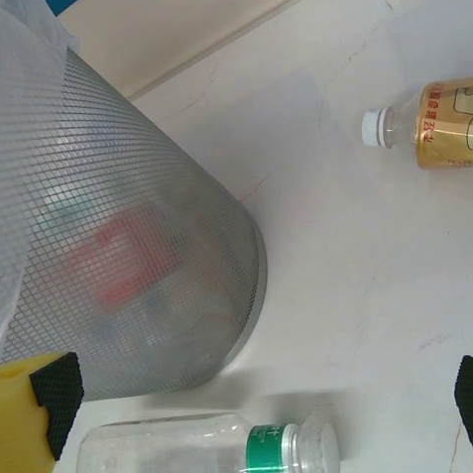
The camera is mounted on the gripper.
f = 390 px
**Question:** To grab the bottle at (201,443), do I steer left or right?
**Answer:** That's left.

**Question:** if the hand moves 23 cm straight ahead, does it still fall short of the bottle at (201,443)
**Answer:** no

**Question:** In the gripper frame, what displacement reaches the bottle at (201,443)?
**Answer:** Move the gripper 4.9 cm to the left, 19.6 cm down and 11.8 cm forward.

